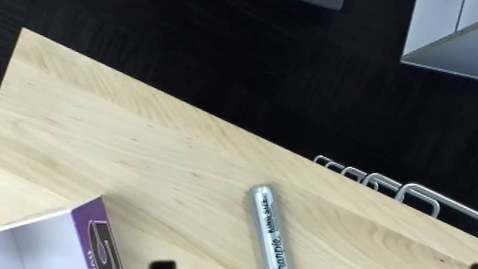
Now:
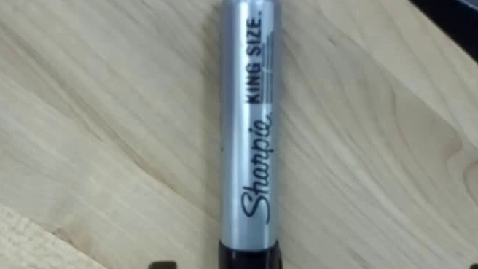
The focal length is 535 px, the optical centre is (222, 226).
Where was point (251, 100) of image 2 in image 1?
[270, 231]
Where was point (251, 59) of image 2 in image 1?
[266, 215]
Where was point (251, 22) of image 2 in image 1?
[262, 201]
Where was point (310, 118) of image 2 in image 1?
[300, 230]
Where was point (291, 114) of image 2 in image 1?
[291, 231]
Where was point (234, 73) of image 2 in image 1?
[260, 222]
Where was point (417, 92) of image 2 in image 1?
[347, 208]
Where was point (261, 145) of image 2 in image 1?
[278, 249]
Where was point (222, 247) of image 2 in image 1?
out of view
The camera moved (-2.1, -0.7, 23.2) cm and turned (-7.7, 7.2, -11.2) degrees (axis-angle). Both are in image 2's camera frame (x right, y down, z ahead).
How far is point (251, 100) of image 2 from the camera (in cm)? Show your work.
Match in image 1: (270, 231)
Lens distortion: small
Corrected for the turn = (270, 231) rotated by (7.7, -7.2, 11.2) degrees = (208, 162)
Parallax in y = 162 − 100 = 62 px
Pixels from centre = 162 − 226 = -64 px
Depth = (focal length × move down − pixels from centre × move ahead) ÷ parallax = (535 × (-0.7) − (-64) × 23.2) ÷ 62 = (-374.5 − (-1484.8)) ÷ 62 = 1110.3 ÷ 62 = 17.9 cm
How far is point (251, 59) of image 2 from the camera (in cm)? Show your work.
Match in image 1: (266, 215)
Lens distortion: small
Corrected for the turn = (266, 215) rotated by (7.7, -7.2, 11.2) degrees = (207, 145)
Parallax in y = 145 − 59 = 86 px
Pixels from centre = 145 − 226 = -81 px
Depth = (focal length × move down − pixels from centre × move ahead) ÷ parallax = (535 × (-0.7) − (-81) × 23.2) ÷ 86 = (-374.5 − (-1879.2)) ÷ 86 = 1504.7 ÷ 86 = 17.5 cm
